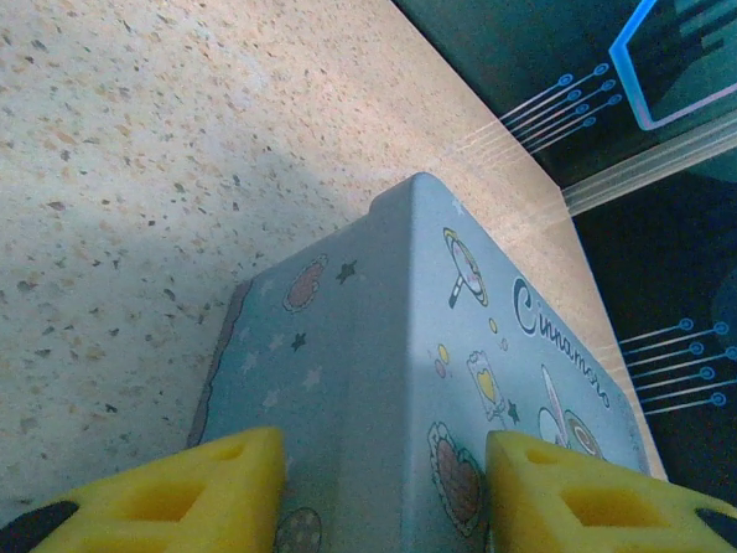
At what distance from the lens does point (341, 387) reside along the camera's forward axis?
0.094m

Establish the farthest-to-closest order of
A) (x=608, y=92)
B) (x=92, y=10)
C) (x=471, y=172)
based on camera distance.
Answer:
(x=608, y=92) → (x=471, y=172) → (x=92, y=10)

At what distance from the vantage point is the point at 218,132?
0.599ft

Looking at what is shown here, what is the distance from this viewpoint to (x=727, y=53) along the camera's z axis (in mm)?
586

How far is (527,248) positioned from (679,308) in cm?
39.8

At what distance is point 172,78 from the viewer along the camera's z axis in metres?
0.174

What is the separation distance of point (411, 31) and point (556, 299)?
30.1cm

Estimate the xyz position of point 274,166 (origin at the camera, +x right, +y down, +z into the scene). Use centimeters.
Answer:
(-3.9, -4.6, 20.1)

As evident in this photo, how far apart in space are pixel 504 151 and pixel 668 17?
0.224 m

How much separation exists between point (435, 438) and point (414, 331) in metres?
0.019

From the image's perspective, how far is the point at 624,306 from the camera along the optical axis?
76.5 cm

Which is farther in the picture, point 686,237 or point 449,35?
point 686,237

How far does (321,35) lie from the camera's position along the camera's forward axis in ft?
0.938

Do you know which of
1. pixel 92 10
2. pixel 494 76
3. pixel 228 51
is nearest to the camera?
pixel 92 10

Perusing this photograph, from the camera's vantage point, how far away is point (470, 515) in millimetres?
80

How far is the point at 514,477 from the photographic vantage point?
0.237 ft

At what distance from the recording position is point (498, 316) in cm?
12.6

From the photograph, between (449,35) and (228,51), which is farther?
(449,35)

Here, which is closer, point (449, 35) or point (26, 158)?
point (26, 158)

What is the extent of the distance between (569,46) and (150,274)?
1.820ft

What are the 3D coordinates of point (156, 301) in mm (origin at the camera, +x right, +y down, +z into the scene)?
(-59, 7, 136)

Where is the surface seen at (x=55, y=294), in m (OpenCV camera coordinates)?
(-0.075, 0.004, 0.115)

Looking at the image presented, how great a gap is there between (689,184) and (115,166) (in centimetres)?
84.0
